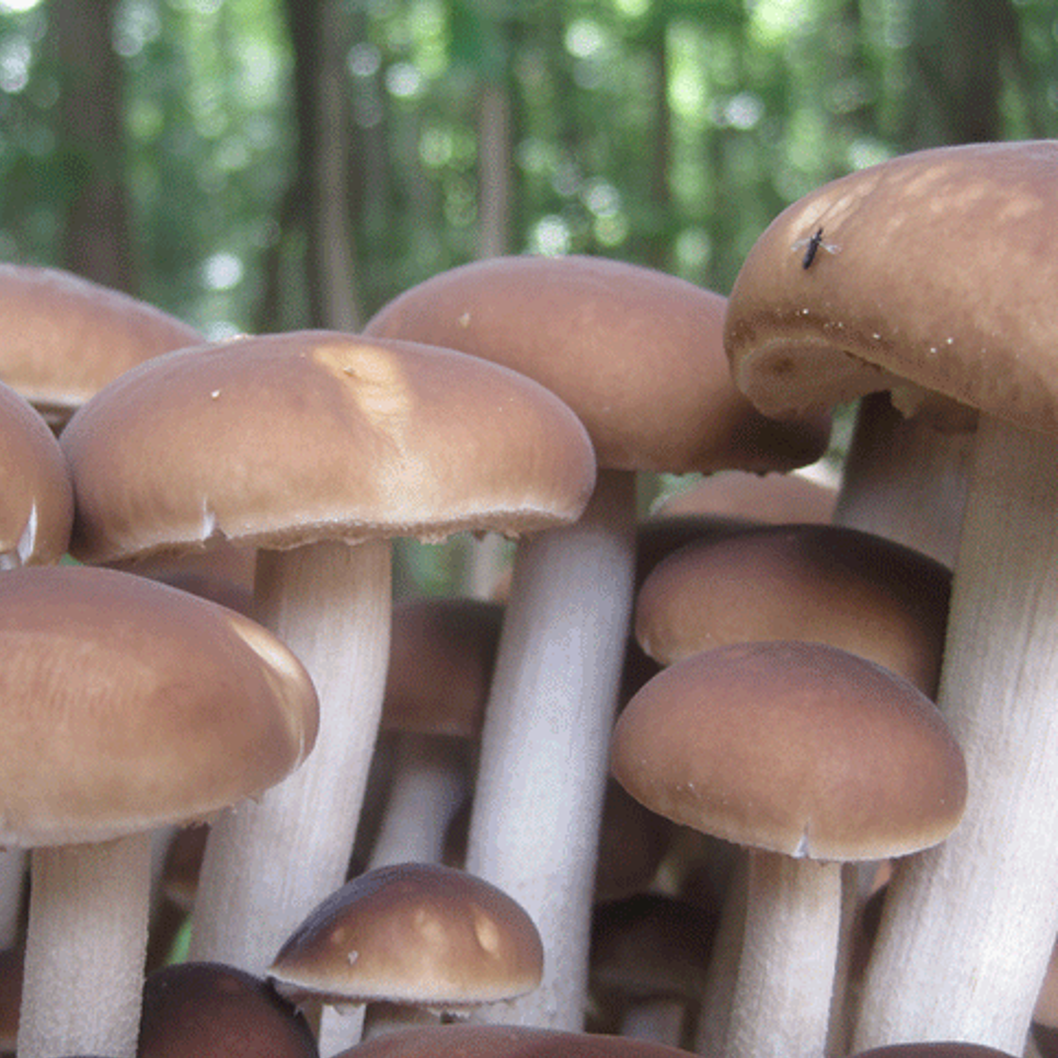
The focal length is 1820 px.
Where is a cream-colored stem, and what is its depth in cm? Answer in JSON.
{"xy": [555, 739], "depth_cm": 23.1}
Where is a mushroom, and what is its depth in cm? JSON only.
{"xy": [590, 559], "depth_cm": 23.5}
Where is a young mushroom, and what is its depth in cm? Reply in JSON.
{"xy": [791, 813], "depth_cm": 17.7}
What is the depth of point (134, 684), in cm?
15.4
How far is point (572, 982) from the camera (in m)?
0.232
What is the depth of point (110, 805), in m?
0.151
